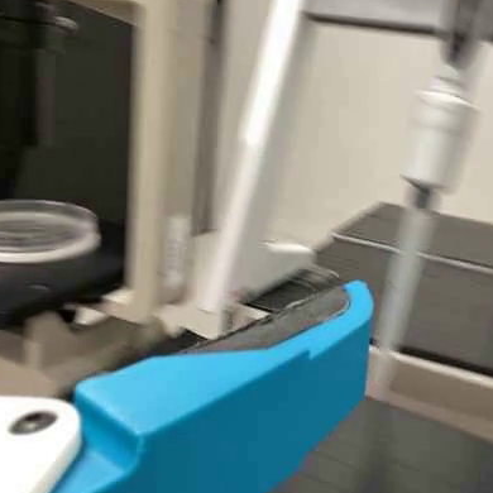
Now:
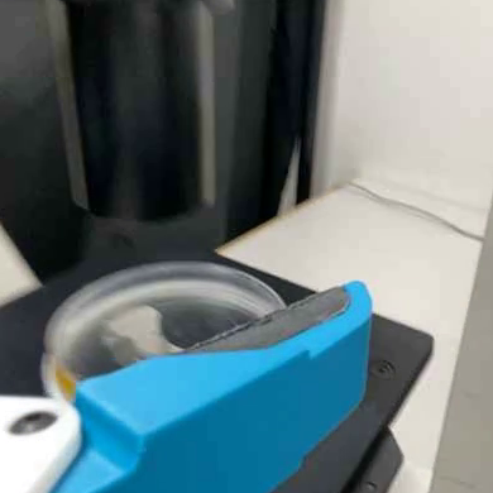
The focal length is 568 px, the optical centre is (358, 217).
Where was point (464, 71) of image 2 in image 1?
[315, 135]
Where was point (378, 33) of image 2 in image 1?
[249, 105]
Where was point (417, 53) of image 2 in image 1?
hidden
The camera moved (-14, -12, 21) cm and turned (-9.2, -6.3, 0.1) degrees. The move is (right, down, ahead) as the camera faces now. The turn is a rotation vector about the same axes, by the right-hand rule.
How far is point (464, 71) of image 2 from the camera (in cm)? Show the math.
Same point in image 1: (315, 135)
Lens distortion: small
With the camera's turn undone = (315, 135) rotated by (9.2, 6.3, -0.1) degrees = (377, 39)
Shift in x = 377 - 464 = -87 px
Pixels from centre = 377 - 358 = 19 px
Depth = (focal length × move right - pixels from centre × move ahead) / shift = (568 × (-14) - 19 × 21) / (-87) = (-7952 - 399) / (-87) = -8351 / (-87) = 96.0 cm
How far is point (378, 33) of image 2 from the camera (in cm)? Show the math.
Same point in image 1: (249, 105)
Lens distortion: small
With the camera's turn undone = (249, 105) rotated by (9.2, 6.3, -0.1) degrees = (309, 9)
Shift in x = 309 - 378 = -69 px
Pixels from centre = 309 - 358 = -49 px
Depth = (focal length × move right - pixels from centre × move ahead) / shift = (568 × (-14) - (-49) × 21) / (-69) = (-7952 - (-1029)) / (-69) = -6923 / (-69) = 100.3 cm
